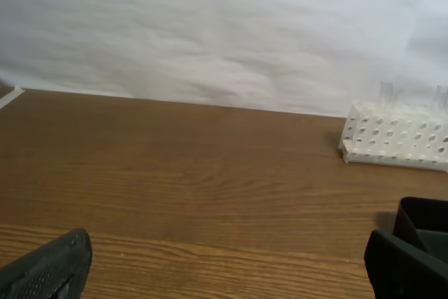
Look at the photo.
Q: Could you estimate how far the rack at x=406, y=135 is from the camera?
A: About 439 millimetres.
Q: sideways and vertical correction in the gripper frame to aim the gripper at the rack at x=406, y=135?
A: 261 millimetres to the right, 112 millimetres down.
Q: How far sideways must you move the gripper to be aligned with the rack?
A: 261 millimetres to the right.
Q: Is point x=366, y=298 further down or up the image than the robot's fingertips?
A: Down.
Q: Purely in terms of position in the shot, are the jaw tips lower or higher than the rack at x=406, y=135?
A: Lower.
